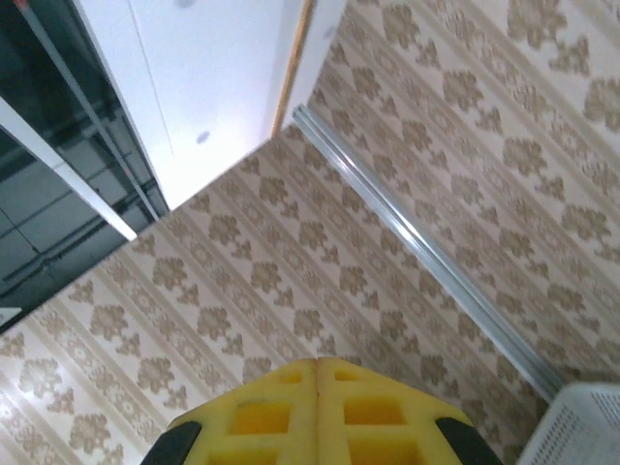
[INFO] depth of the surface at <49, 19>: 6.8 feet
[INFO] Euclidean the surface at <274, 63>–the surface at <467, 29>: 9.3 feet
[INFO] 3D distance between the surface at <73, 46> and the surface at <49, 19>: 0.9 feet
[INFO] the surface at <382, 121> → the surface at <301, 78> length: 10.4 feet
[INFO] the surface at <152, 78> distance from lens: 7.1 feet
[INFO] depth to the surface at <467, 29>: 1.6 feet
